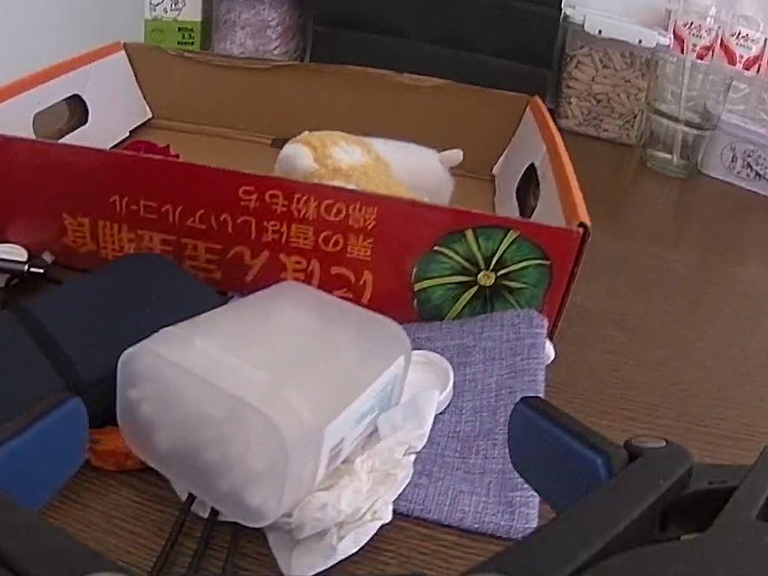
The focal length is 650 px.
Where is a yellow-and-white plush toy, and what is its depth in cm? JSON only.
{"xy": [373, 165], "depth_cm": 34.0}
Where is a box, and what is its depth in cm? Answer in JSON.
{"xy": [29, 154], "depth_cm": 29.6}
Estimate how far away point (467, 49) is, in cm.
63.4
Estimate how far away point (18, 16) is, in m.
0.94
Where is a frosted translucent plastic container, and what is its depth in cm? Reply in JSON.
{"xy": [252, 398], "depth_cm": 18.0}
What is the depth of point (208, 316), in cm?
21.7
